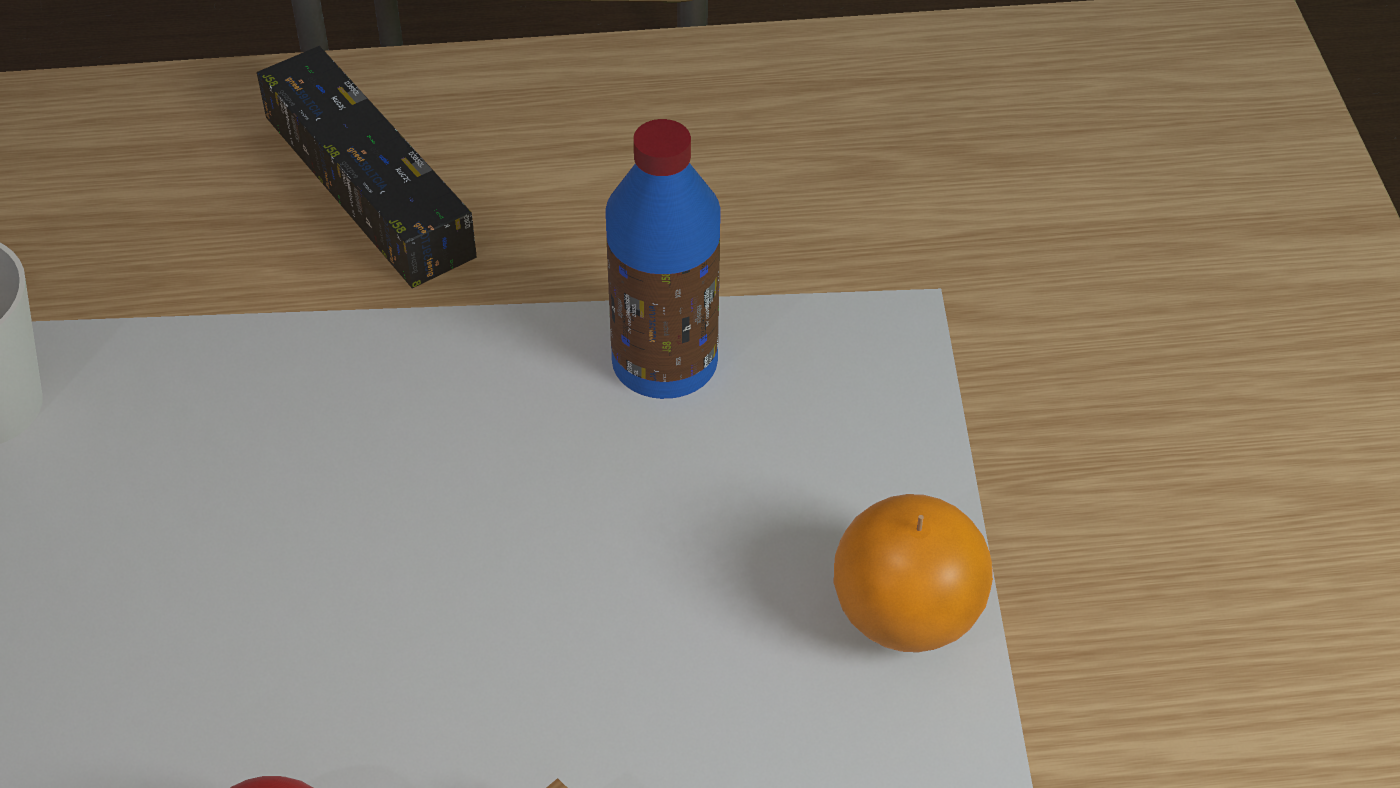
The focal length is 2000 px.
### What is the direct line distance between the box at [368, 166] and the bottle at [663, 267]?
24.7cm

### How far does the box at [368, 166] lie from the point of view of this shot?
121.9cm

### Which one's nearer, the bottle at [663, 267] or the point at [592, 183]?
The bottle at [663, 267]

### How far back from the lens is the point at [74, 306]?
119.7cm

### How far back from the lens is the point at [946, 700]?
102.0cm

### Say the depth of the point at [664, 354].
112.2cm

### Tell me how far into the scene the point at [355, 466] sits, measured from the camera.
111.7cm

